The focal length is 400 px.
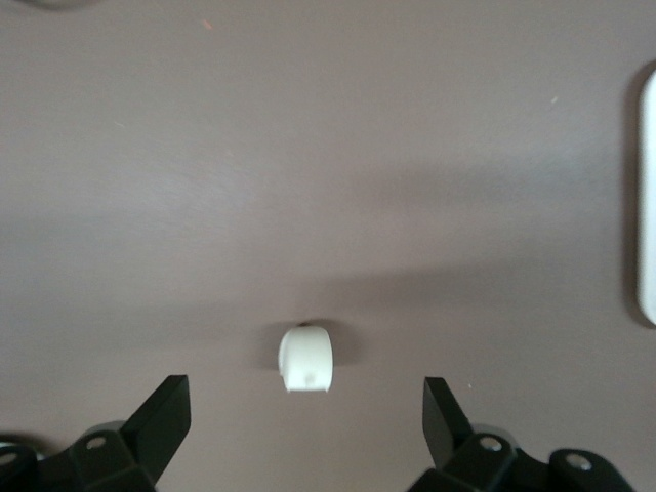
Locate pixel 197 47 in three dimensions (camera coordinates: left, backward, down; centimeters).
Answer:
(10.4, -30.6, -15.7)

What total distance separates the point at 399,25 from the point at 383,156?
10.0cm

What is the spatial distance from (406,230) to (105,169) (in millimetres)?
249

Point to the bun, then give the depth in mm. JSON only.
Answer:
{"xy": [304, 359], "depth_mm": 309}

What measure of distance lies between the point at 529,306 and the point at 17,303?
434mm

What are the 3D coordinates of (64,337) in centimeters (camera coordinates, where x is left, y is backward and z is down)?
(23.0, -33.9, 7.5)

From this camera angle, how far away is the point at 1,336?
1.113ft

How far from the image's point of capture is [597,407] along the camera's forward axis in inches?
13.66

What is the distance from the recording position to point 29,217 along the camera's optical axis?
1.065ft

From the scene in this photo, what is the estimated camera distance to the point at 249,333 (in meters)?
0.338

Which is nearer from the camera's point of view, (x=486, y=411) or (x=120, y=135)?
(x=120, y=135)

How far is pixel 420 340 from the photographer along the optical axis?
33.9 cm

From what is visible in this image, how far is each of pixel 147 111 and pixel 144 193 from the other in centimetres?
6.5

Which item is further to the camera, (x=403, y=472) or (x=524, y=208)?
(x=403, y=472)

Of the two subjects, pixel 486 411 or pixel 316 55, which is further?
pixel 486 411

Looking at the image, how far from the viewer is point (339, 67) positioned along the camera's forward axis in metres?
0.308

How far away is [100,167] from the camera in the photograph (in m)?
0.319

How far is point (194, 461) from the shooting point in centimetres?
35.5
